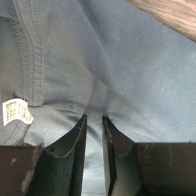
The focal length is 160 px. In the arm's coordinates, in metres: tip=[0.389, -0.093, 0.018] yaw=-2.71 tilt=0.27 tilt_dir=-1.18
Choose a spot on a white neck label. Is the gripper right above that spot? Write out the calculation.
White neck label: at (17, 112)
Where the gripper would land: (95, 118)
Error right in the image ≈ -0.069 m
Error up in the image ≈ 0.008 m
Image right, in the arm's axes = (cos(yaw), sin(yaw)) = (cos(-2.71), sin(-2.71)) = (-0.908, -0.418)
Image up, in the arm's axes = (-sin(yaw), cos(yaw)) = (0.418, -0.908)
Move = error right × image right + error up × image up = -0.069 × (-0.908, -0.418) + 0.008 × (0.418, -0.908) = (0.066, 0.022) m
Target = tip + move = (0.389, -0.093) + (0.066, 0.022) = (0.455, -0.071) m
Distance to move = √(0.066² + 0.022²) = 0.070 m
Lined up (within 0.02 m)? 0.070 ≥ 0.02, so no
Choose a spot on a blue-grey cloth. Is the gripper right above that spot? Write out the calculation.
Blue-grey cloth: at (151, 73)
Where the gripper would land: (95, 118)
Error right in the image ≈ 0.045 m
Error up in the image ≈ 0.044 m
Image right, in the arm's axes = (cos(yaw), sin(yaw)) = (cos(-2.71), sin(-2.71)) = (-0.908, -0.418)
Image up, in the arm's axes = (-sin(yaw), cos(yaw)) = (0.418, -0.908)
Move = error right × image right + error up × image up = 0.045 × (-0.908, -0.418) + 0.044 × (0.418, -0.908) = (-0.022, -0.059) m
Target = tip + move = (0.389, -0.093) + (-0.022, -0.059) = (0.367, -0.152) m
Distance to move = √((-0.022)² + (-0.059)²) = 0.063 m
Lined up (within 0.02 m)? 0.063 ≥ 0.02, so no
